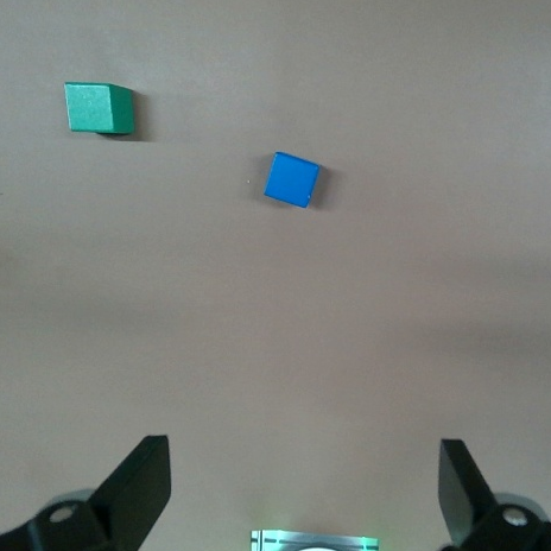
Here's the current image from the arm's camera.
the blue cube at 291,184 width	5.1cm
